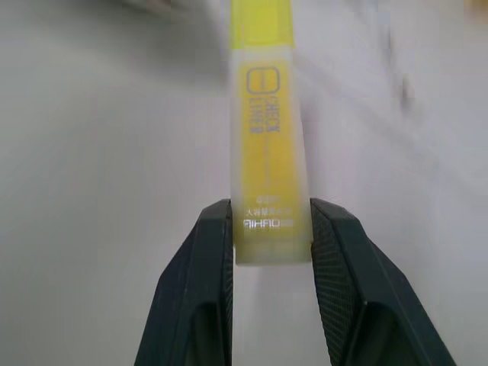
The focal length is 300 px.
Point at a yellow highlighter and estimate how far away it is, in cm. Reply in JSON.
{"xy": [271, 220], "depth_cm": 8.8}
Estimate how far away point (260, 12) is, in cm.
11.2
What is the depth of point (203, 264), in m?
0.065
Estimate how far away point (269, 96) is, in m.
0.101
